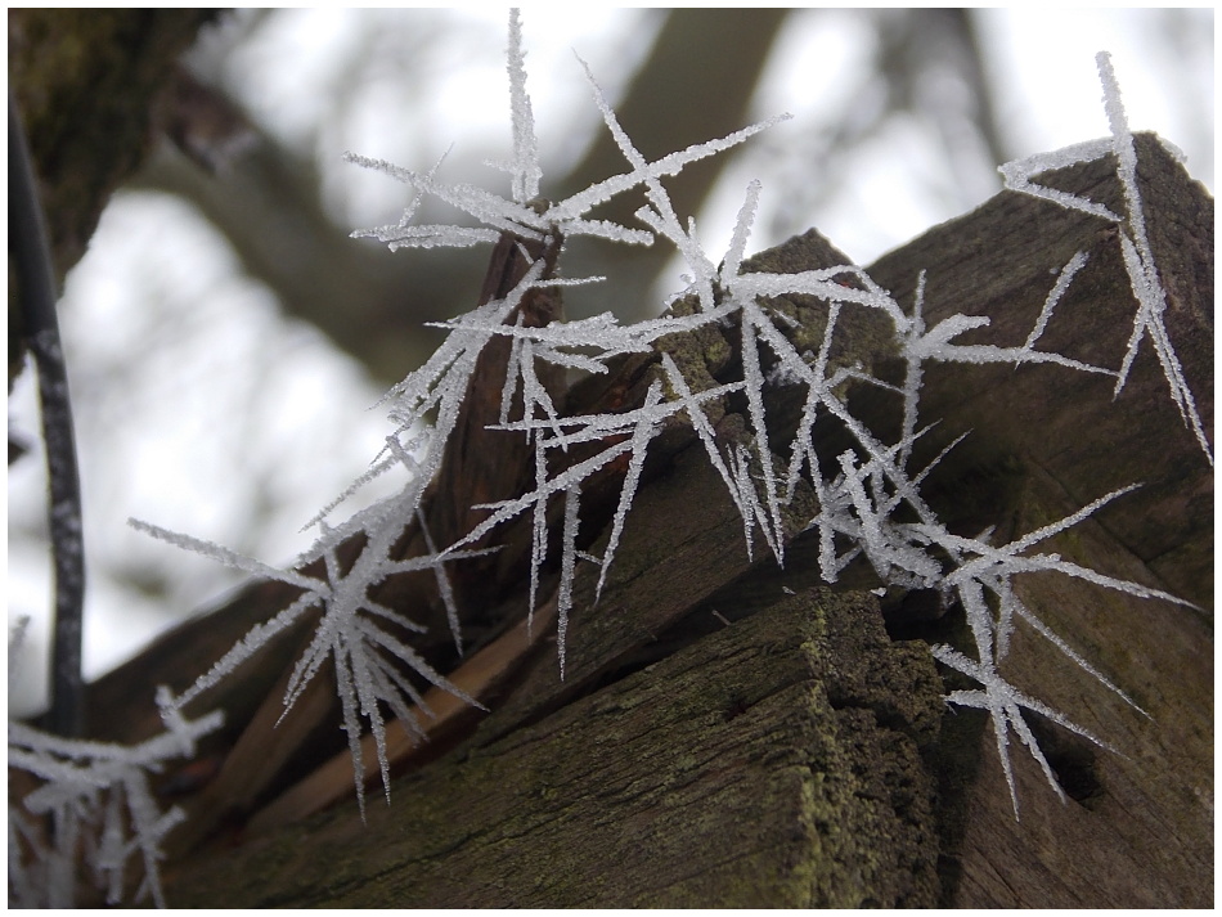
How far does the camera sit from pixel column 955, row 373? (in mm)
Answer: Approx. 133mm
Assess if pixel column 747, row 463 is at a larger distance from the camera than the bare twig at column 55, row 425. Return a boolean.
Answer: False
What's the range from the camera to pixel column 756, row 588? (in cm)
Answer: Approx. 12.8cm
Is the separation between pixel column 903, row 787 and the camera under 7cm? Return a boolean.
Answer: False
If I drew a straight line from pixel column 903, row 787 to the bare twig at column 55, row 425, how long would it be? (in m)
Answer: Approx. 0.110m
